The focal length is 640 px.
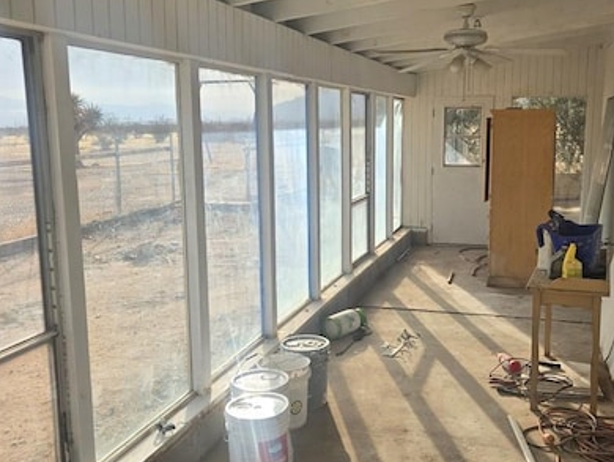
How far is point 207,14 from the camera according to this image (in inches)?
133

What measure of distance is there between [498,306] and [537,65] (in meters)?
3.81

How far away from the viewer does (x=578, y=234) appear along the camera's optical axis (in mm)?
4084

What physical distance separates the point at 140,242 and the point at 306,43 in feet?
8.30

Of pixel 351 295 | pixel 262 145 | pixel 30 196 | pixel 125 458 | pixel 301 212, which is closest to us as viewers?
pixel 30 196

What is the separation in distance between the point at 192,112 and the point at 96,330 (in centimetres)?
121

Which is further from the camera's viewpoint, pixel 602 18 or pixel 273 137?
pixel 602 18

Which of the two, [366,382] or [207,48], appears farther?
[366,382]

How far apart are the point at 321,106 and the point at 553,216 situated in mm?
2172

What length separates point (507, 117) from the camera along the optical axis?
21.9 feet

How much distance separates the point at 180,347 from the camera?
343cm

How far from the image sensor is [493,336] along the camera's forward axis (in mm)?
5270

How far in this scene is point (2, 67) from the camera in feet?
7.31

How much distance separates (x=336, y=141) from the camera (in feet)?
19.8

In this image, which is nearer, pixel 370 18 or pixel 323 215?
pixel 370 18

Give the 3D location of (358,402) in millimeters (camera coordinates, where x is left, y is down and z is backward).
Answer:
(-335, 1111, -4114)

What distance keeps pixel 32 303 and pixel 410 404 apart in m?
2.49

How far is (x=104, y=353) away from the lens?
284 centimetres

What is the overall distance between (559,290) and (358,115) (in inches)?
148

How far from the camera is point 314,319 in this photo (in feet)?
16.7

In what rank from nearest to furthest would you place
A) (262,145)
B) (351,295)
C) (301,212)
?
1. (262,145)
2. (301,212)
3. (351,295)

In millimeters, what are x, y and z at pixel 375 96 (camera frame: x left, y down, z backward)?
(-822, -1597, -7529)

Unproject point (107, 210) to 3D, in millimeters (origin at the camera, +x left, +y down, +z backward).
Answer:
(843, -88, -2772)
